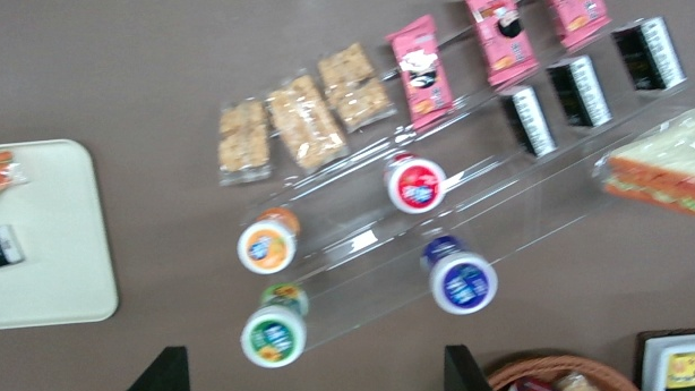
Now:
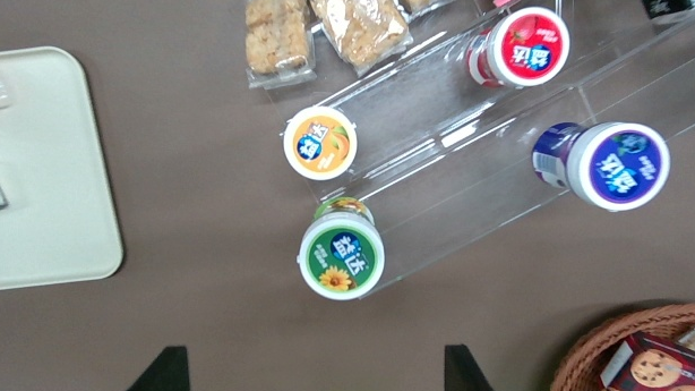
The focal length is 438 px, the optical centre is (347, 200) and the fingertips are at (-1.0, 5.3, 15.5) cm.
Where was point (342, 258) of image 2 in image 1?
[273, 340]
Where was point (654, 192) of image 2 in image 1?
[485, 302]
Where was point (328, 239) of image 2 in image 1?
[262, 328]
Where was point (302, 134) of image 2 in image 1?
[253, 241]
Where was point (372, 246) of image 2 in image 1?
[294, 332]
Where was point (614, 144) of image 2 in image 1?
[455, 272]
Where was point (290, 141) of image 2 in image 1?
[244, 244]
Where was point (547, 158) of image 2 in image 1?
[429, 262]
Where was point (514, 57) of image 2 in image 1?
[406, 193]
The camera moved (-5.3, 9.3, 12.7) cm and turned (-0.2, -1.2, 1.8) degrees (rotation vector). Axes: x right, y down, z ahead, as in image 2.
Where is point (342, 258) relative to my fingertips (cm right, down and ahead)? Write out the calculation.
Same point in image 1: (273, 340)
Lens distortion: small
Corrected for the turn = (273, 340) rotated by (0.2, 1.2, -1.8) degrees = (287, 340)
Parallax in y = 340 - 258 = 82 px
Pixels from centre = 340 - 200 = 140 px
Depth = (focal length · move down - pixels from centre · move ahead) / parallax = (438 · 9.3 - 140 · 12.7) / 82 = (4073.4 - 1778) / 82 = 2295.4 / 82 = 28.0 cm
Right of the camera = (x - centre x) · depth / focal length = (342 - 347) · 28.0 / 438 = -0.3 cm
Down from the camera = (y - centre y) · depth / focal length = (258 - 200) · 28.0 / 438 = 3.7 cm
Offset = (right, down, depth) - fingertips = (-0.3, 3.7, 28.0) - (-1.0, 5.3, 15.5) = (0.7, -1.6, 12.5) cm
Is that point where the fingertips would close? no
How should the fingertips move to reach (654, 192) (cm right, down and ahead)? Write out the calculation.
Same point in image 1: (485, 302)
Lens distortion: small
Corrected for the turn = (485, 302) rotated by (0.2, 1.2, -1.8) degrees = (498, 297)
Parallax in x = 498 - 654 = -156 px
Pixels from centre = 498 - 347 = 151 px
Depth = (focal length · move right - pixels from centre · move ahead) / parallax = (438 · (-5.3) - 151 · 12.7) / (-156) = (-2321.4 - 1917.7) / (-156) = -4239.1 / (-156) = 27.2 cm
Right of the camera ≈ 19.3 cm
Down from the camera ≈ -0.5 cm
Offset = (right, down, depth) - fingertips = (19.3, -0.5, 27.2) - (-1.0, 5.3, 15.5) = (20.3, -5.8, 11.7) cm
Is that point where the fingertips would close? no
